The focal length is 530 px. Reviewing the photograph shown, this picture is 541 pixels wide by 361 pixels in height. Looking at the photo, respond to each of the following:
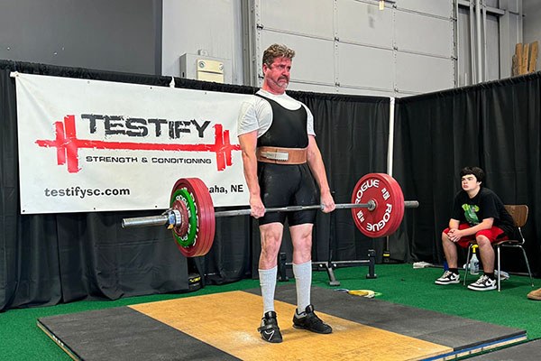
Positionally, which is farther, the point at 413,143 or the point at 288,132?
the point at 413,143

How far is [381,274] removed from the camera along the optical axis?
16.6 feet

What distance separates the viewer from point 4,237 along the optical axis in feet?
12.6

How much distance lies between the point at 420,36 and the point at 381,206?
15.7ft

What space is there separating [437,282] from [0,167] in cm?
352

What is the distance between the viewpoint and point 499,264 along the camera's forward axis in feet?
13.4

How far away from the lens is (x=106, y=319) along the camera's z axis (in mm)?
3195

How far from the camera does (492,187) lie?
505 centimetres

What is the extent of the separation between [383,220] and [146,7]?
3080 millimetres

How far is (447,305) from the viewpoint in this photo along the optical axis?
12.0 feet

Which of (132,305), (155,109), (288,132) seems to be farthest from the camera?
(155,109)

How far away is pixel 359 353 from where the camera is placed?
7.97 ft

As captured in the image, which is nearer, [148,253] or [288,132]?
[288,132]

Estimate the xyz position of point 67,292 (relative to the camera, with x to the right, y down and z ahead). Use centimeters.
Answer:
(-156, 86, 410)

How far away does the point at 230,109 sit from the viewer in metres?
4.76

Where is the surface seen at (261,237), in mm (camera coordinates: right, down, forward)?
(-45, 300, 2799)

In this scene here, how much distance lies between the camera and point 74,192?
13.2ft

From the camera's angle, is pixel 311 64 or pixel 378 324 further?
pixel 311 64

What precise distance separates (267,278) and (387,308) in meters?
0.99

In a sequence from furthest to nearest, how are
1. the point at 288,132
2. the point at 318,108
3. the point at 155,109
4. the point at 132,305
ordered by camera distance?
the point at 318,108 → the point at 155,109 → the point at 132,305 → the point at 288,132

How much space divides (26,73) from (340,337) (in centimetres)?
295

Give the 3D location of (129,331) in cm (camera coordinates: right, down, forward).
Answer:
(-77, 83, 293)

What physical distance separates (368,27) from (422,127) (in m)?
1.70
